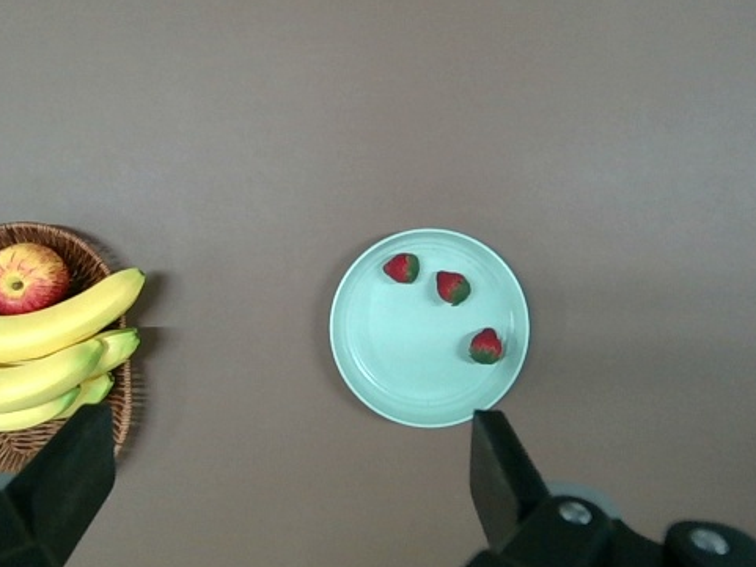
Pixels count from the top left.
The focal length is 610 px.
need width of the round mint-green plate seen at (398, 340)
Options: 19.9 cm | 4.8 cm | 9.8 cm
19.9 cm
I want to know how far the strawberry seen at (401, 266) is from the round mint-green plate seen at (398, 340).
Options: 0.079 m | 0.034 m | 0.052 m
0.079 m
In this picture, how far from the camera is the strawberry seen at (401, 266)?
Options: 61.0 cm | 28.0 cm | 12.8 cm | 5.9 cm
61.0 cm
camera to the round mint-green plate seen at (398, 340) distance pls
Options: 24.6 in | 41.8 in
24.6 in
